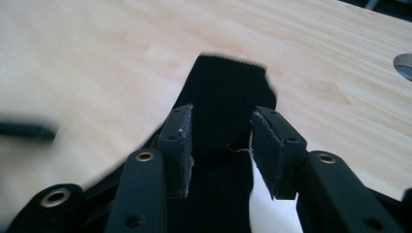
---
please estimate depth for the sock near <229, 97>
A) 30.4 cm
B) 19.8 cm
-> B
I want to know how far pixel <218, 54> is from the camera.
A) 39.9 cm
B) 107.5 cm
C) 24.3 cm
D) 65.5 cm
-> C
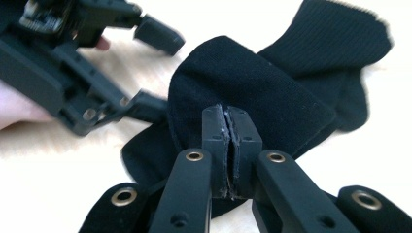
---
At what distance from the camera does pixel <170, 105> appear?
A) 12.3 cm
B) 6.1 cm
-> A
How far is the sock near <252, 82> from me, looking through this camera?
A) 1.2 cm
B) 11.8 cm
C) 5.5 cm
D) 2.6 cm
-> B
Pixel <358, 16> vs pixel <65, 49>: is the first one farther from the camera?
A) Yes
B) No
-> A
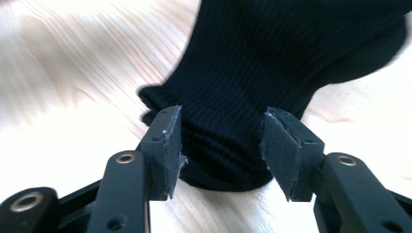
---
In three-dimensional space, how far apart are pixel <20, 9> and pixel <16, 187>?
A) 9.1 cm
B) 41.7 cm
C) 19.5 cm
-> C
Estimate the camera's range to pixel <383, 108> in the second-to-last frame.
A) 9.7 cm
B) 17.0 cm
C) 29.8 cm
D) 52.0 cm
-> B
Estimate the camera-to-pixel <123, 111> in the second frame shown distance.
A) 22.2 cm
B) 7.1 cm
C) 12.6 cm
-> C
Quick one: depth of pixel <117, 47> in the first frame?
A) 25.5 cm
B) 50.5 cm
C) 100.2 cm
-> A
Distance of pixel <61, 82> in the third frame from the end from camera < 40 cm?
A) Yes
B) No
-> A
